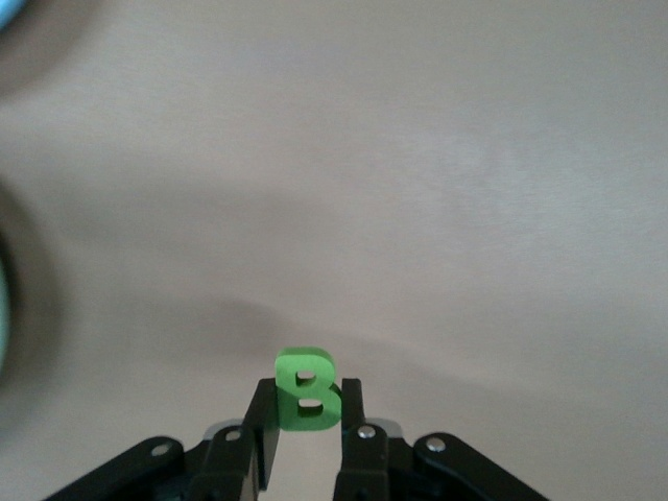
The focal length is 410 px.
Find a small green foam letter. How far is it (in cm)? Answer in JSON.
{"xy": [309, 394], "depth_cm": 14.7}
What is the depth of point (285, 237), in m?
0.216
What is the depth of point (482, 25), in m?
0.203
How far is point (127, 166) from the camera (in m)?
0.210
